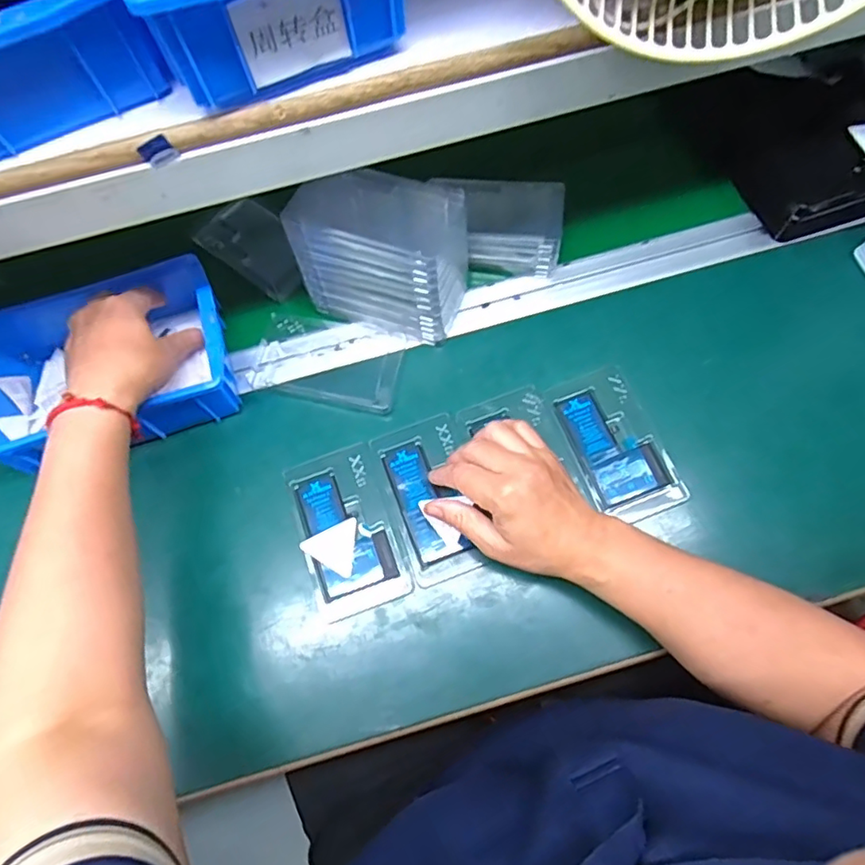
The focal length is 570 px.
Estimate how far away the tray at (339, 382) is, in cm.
51.4
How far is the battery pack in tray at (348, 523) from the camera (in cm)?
45.8
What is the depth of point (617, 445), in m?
0.471
